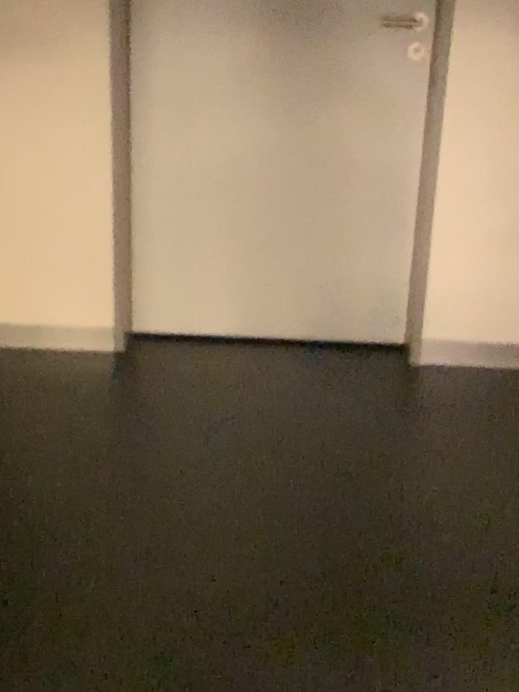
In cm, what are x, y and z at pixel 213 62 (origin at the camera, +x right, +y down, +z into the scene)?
(-14, -85, 357)

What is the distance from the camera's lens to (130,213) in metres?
3.77

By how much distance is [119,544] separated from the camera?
8.99ft

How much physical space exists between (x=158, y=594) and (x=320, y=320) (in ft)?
5.00

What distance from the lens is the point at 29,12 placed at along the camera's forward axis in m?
3.38

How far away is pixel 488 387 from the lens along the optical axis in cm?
360

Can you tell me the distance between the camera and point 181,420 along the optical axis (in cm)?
334

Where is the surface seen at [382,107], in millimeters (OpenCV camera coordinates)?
(366, -713, 3604)

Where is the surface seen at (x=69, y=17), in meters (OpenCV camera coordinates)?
(-0.54, -0.93, 3.38)

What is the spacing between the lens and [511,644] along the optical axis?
2.44 m

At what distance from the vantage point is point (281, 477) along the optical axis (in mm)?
3061

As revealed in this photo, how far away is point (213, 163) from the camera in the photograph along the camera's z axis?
3.69 metres

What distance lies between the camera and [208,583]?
8.54 feet
